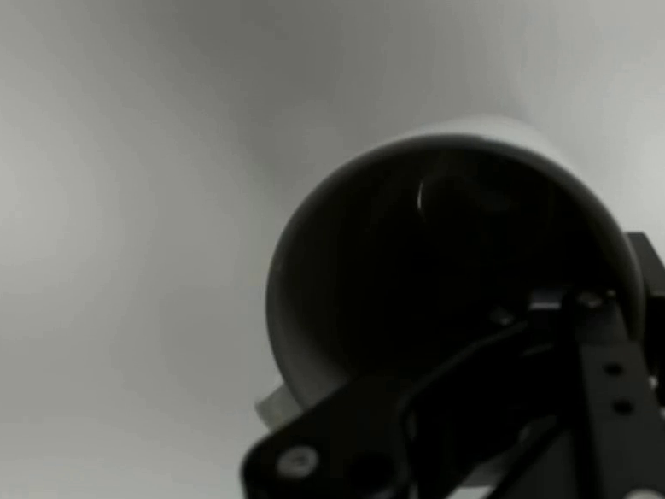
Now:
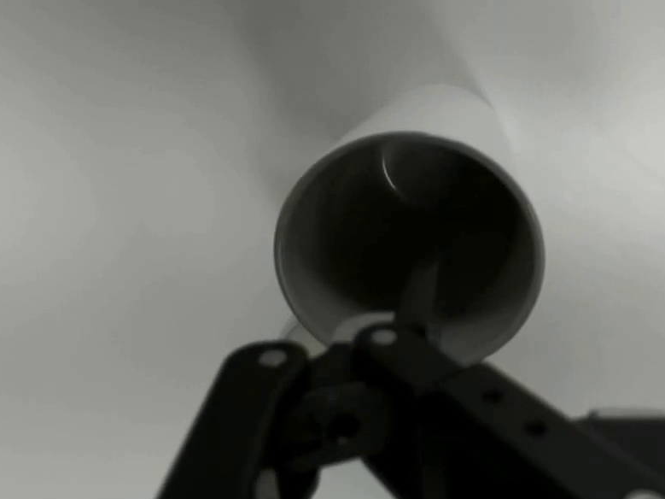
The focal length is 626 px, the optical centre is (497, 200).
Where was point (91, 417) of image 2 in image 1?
out of view
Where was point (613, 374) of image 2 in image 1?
out of view
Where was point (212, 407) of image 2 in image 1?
on the gripper
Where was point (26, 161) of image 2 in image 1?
[178, 348]
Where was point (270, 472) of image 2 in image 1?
on the gripper
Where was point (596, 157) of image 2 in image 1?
out of view
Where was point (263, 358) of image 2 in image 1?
on the gripper
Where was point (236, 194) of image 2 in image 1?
hidden
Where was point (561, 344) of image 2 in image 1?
out of view
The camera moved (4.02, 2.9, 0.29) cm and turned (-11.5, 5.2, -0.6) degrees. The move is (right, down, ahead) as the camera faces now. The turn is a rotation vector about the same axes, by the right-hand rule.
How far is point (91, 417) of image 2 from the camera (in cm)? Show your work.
Same point in image 1: out of view, so can't triangulate
Depth by eye ~ 36.3 cm
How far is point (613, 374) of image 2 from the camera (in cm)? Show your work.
Same point in image 1: out of view, so can't triangulate
Depth by eye ~ 35.2 cm
